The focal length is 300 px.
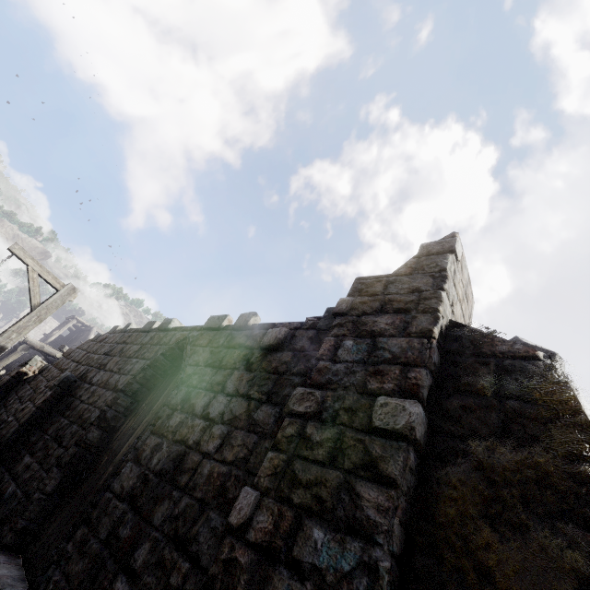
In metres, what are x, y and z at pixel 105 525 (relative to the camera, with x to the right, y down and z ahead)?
(-2.37, 2.89, 3.70)

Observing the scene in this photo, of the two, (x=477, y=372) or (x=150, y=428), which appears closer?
(x=477, y=372)

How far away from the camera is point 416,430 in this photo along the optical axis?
7.67 ft

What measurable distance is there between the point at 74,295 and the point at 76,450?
3416 millimetres

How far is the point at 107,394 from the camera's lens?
6.49m

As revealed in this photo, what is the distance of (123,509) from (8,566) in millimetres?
2449

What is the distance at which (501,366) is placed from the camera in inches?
106

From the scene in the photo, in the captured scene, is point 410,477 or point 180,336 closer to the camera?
point 410,477

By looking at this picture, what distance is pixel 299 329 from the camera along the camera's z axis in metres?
4.65

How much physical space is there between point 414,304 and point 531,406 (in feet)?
4.62

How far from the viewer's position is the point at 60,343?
37.2m

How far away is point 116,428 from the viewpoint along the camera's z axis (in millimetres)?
5883

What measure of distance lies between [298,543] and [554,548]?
159 cm

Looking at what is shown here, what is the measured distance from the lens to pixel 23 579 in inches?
166

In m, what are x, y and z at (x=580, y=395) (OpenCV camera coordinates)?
(2.20, 0.77, 2.27)

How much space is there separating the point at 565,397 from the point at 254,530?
2.63 metres

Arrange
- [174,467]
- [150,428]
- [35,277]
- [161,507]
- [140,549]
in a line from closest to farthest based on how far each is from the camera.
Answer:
[140,549], [161,507], [174,467], [150,428], [35,277]

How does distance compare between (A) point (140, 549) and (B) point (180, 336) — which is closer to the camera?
(A) point (140, 549)

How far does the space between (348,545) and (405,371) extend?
1441 mm

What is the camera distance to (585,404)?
7.29ft

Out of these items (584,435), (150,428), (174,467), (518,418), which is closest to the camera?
(584,435)

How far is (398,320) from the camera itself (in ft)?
11.0

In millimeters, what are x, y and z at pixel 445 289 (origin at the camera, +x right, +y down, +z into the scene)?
(1741, -69, 3408)
